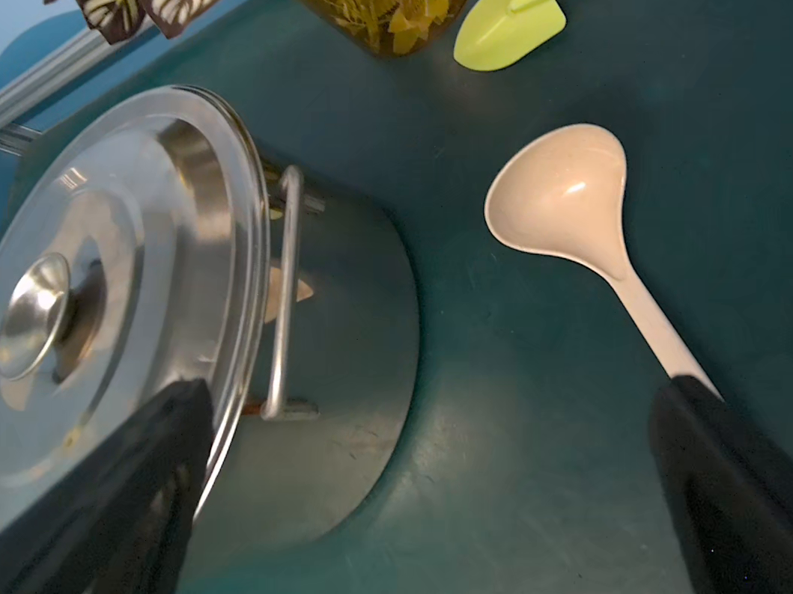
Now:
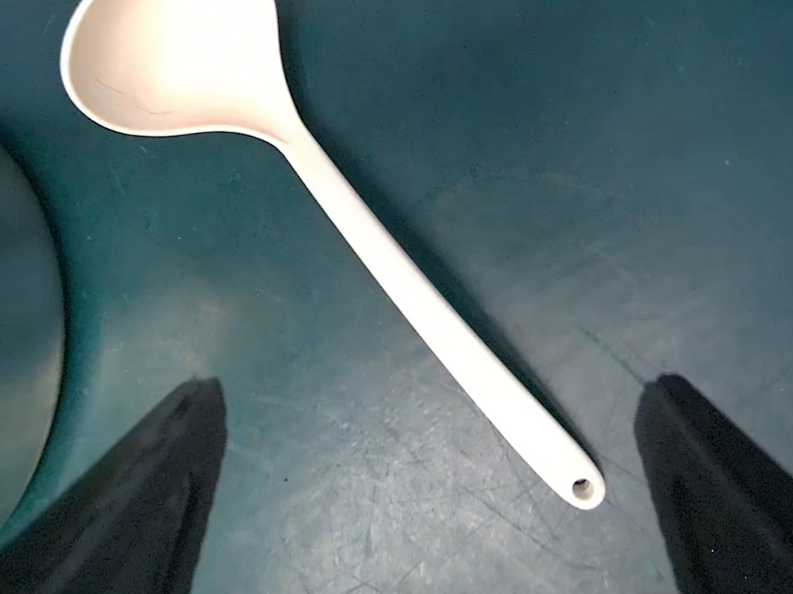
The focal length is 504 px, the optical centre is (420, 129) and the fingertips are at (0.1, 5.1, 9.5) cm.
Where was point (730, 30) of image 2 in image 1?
out of view
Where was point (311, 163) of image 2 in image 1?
[637, 299]
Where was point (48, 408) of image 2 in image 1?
[384, 453]
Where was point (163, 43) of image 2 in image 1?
[547, 189]
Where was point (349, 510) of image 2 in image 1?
out of view
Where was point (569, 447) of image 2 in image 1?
out of view
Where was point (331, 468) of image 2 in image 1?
[622, 585]
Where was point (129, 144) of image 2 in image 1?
[485, 250]
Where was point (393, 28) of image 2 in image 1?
[719, 209]
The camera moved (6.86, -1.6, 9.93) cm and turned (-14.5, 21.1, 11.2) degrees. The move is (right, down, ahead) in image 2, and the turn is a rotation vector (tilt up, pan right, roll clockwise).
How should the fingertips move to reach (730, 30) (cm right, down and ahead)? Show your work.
Same point in image 1: out of view, so can't triangulate
Depth by eye ≈ 21.3 cm
Right of the camera ≈ 13.1 cm
Down from the camera ≈ -3.9 cm
Offset = (right, down, depth) - fingertips = (13.1, -3.9, 21.3) - (0.1, 5.1, 9.5) = (13.0, -9.0, 11.8) cm
If I closed now, would that point be between the fingertips? no
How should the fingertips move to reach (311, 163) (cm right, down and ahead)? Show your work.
Same point in image 1: (637, 299)
Lens distortion: small
Corrected for the turn = (637, 299) rotated by (14.5, -21.1, -11.2) degrees = (448, 134)
Disparity in x = 448 - 311 = 137 px
Pixels from centre = 448 - 420 = 28 px
Depth = (focal length · move right - pixels from centre · move ahead) / disparity = (504 · 6.86 - 28 · 9.93) / 137 = (3457.44 - 278.04) / 137 = 3179.4 / 137 = 23.2 cm
Right of the camera = (x - centre x) · depth / focal length = (311 - 420) · 23.2 / 504 = -5.0 cm
Down from the camera = (y - centre y) · depth / focal length = (163 - 129) · 23.2 / 504 = 1.6 cm
Offset = (right, down, depth) - fingertips = (-5.0, 1.6, 23.2) - (0.1, 5.1, 9.5) = (-5.1, -3.5, 13.7) cm
If I closed now, would that point be between the fingertips? no
